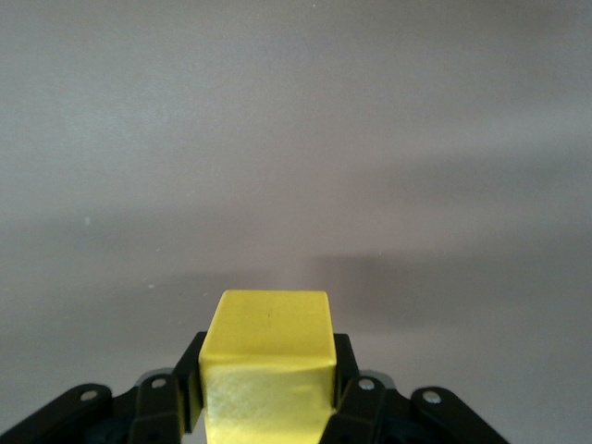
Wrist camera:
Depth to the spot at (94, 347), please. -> The spot at (94, 347) sits about 29.6cm away.
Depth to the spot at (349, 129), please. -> The spot at (349, 129) sits about 23.9cm away.
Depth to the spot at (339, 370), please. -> The spot at (339, 370) sits about 12.6cm away.
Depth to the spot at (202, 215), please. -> The spot at (202, 215) sits about 26.1cm away.
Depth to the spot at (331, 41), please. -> The spot at (331, 41) sits about 22.6cm away.
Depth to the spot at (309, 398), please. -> The spot at (309, 398) sits about 13.0cm away.
